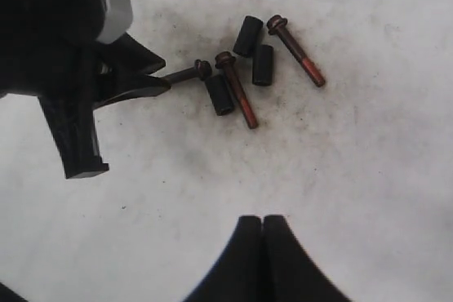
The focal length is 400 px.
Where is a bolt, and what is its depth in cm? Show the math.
Position in the image: (276, 26)
Endpoints: (271, 18), (323, 76)
Span in pixels = √((323 - 271)² + (76 - 18)²) = 78 px
Actual span ≈ 6.7 cm
Depth = focal length · actual span / span in pixels = 400 · 6.7 / 78 = 34.4 cm
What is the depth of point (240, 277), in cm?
8.2
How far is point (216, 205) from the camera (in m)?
0.359
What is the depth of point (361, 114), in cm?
33.6
